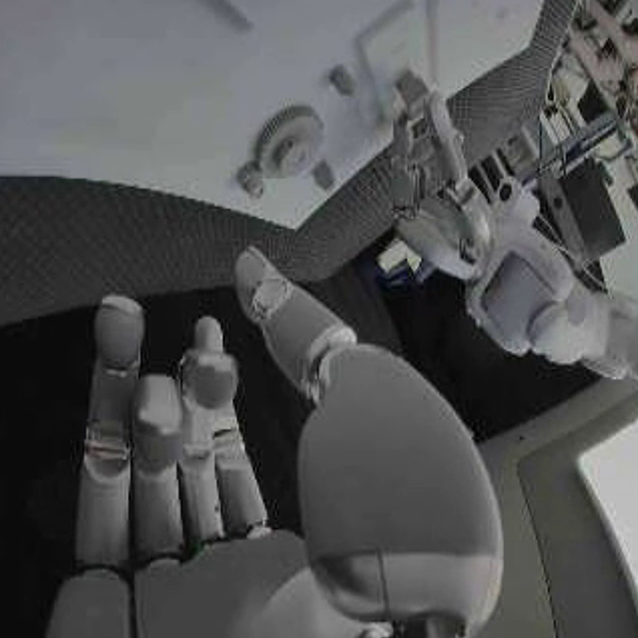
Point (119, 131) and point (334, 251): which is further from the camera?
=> point (334, 251)
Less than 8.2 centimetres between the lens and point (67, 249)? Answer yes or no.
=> no
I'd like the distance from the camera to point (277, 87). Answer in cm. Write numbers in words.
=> seventeen centimetres
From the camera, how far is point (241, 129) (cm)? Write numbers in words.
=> eighteen centimetres
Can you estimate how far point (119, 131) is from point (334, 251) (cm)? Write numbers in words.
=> fifty-one centimetres
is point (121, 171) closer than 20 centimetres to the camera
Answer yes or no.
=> yes
